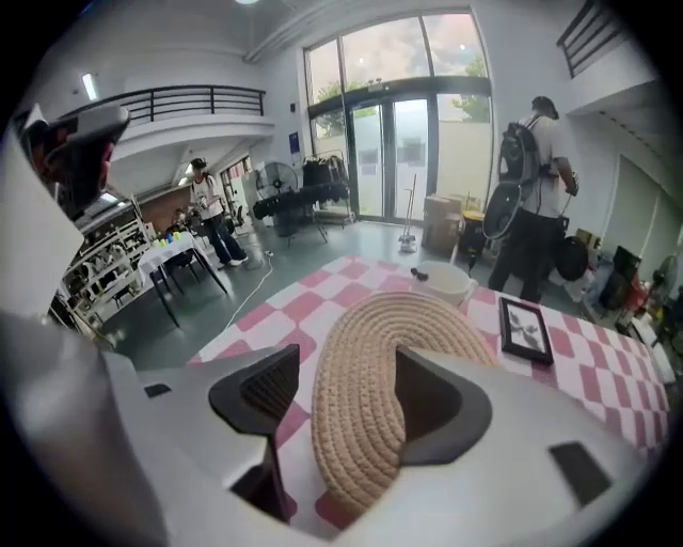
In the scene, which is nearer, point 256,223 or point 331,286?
point 331,286

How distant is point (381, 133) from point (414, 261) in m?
2.433

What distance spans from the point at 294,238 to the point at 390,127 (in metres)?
2.707

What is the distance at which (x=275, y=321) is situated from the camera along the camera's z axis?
29.9 centimetres

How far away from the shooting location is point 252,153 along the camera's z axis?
3.810 metres

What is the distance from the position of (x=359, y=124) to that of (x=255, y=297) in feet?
11.293

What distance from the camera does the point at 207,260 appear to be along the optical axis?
1429mm

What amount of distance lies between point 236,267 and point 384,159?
3173 millimetres

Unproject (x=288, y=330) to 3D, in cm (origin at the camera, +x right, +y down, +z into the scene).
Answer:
(-10.9, 11.3, 27.8)

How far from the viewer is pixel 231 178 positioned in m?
5.373

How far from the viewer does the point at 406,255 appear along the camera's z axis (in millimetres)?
2043

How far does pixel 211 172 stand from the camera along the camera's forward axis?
556.3 centimetres

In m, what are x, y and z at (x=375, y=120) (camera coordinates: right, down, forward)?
(0.500, -2.741, 2.309)

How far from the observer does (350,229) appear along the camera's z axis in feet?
10.286

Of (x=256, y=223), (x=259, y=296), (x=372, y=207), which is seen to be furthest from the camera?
(x=256, y=223)

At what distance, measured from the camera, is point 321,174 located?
2867 mm

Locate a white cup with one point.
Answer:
(447,281)
